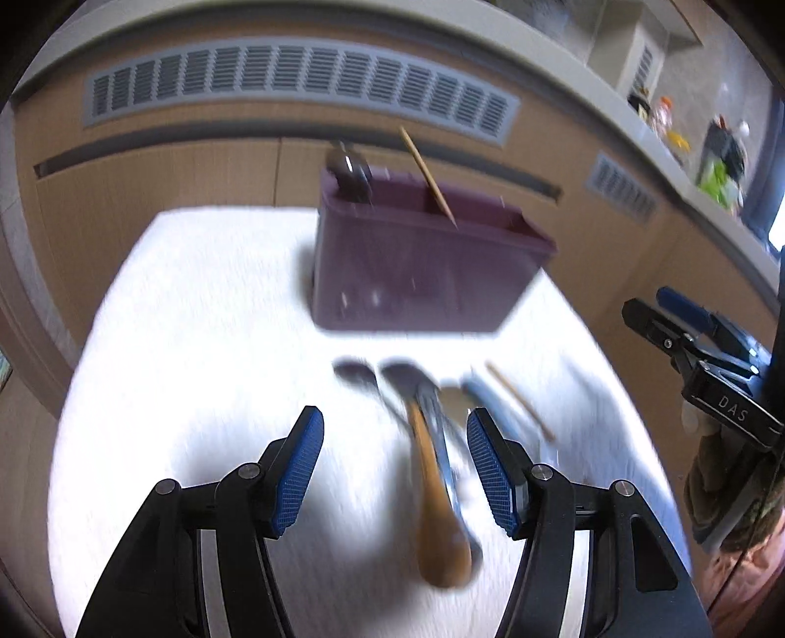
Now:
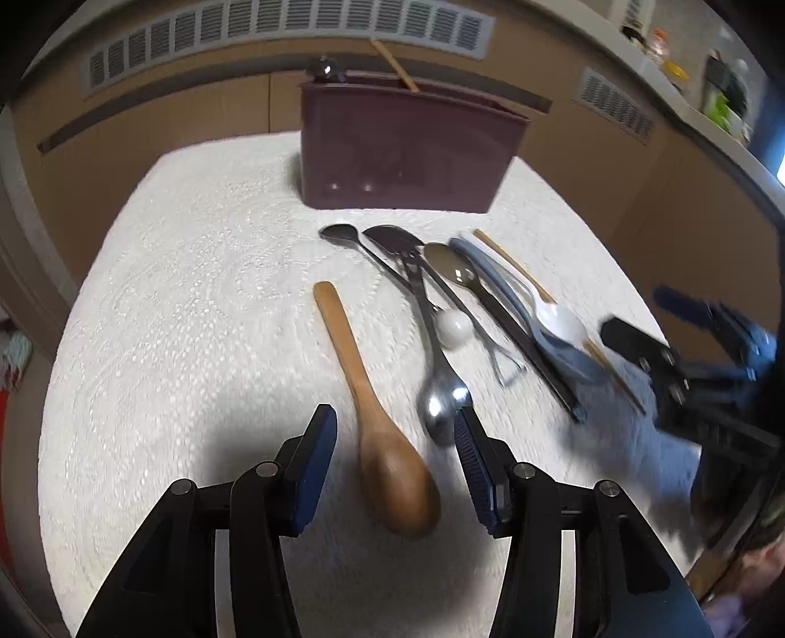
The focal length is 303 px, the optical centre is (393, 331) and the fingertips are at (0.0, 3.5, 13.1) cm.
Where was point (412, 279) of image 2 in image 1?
[423, 429]
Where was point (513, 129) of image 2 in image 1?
[537, 259]
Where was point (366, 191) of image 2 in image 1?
[378, 306]
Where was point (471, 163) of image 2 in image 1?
[488, 283]
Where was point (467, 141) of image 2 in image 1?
[488, 265]
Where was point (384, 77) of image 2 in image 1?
[410, 180]
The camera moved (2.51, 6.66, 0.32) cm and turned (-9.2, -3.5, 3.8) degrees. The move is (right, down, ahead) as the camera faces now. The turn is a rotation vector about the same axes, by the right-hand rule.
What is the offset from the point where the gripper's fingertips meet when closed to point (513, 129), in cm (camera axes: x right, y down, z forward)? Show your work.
Match in image 1: (537, 259)
Lens distortion: too large to triangulate
Depth ≈ 19.1 cm
Right of the camera ≈ 9.8 cm
Down from the camera ≈ -16.5 cm
Offset = (right, down, depth) − fingertips = (9.8, -16.5, 19.1) − (0.0, 3.5, 13.1) = (9.8, -20.0, 6.0) cm
Is that point where the fingertips would close? no
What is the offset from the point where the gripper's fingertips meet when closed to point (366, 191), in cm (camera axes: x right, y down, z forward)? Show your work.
Match in image 1: (378, 306)
Lens distortion: too large to triangulate
Depth ≈ 22.1 cm
Right of the camera ≈ -2.1 cm
Down from the camera ≈ -11.1 cm
Offset = (right, down, depth) − fingertips = (-2.1, -11.1, 22.1) − (0.0, 3.5, 13.1) = (-2.1, -14.6, 9.0) cm
Is that point where the fingertips would close? no
